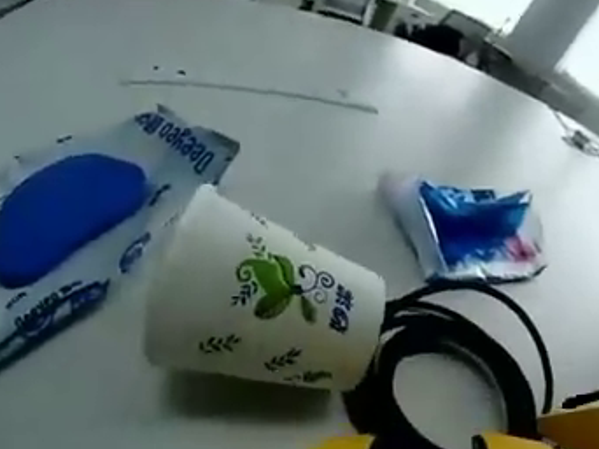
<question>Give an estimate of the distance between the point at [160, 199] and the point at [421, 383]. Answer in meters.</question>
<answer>About 0.177 m apart.</answer>
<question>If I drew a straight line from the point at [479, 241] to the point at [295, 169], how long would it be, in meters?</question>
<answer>Straight line: 0.154 m.</answer>
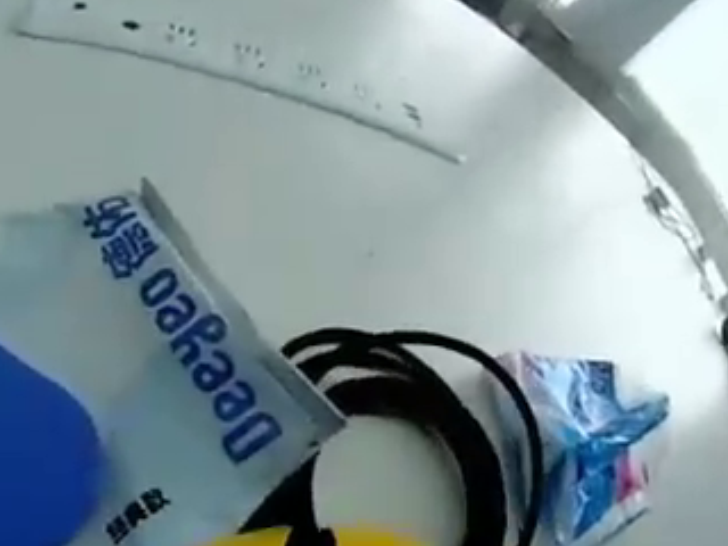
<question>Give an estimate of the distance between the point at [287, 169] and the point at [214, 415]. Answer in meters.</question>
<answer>About 0.131 m apart.</answer>
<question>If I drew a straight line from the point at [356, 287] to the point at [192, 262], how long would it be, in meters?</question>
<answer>Straight line: 0.083 m.</answer>
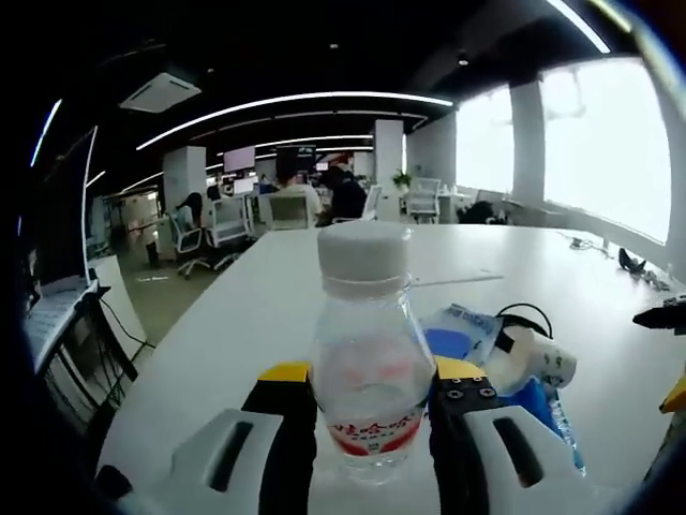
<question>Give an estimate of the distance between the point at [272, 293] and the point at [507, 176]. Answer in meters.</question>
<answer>About 3.481 m apart.</answer>
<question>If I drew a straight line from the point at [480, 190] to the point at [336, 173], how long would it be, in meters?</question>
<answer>Straight line: 1.925 m.</answer>
